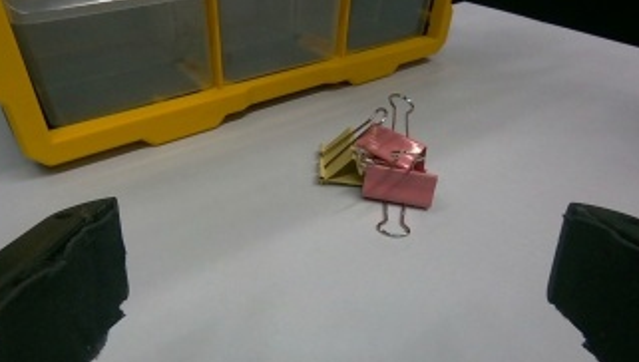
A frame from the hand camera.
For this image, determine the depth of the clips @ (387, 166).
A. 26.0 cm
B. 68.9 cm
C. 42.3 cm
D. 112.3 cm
A
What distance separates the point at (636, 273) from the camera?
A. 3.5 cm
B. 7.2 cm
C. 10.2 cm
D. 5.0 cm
B
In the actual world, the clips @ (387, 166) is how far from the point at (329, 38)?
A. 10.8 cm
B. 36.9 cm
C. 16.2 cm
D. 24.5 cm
C
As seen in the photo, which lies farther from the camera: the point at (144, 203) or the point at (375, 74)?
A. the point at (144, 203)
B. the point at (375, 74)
B
